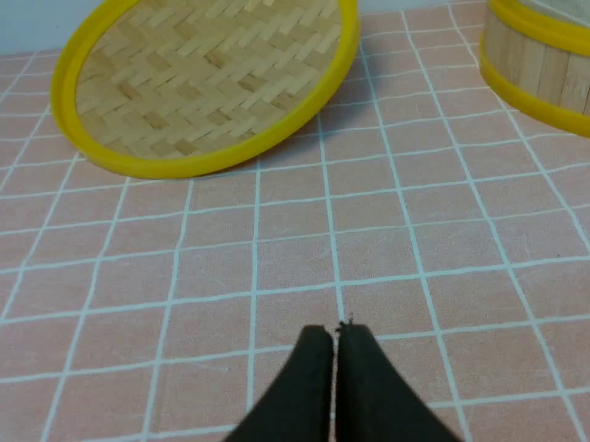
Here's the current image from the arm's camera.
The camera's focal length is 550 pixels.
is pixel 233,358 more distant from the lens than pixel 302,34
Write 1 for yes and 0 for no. 0
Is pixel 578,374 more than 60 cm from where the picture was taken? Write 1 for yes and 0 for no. 0
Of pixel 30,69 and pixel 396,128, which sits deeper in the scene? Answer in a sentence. That would be pixel 30,69.
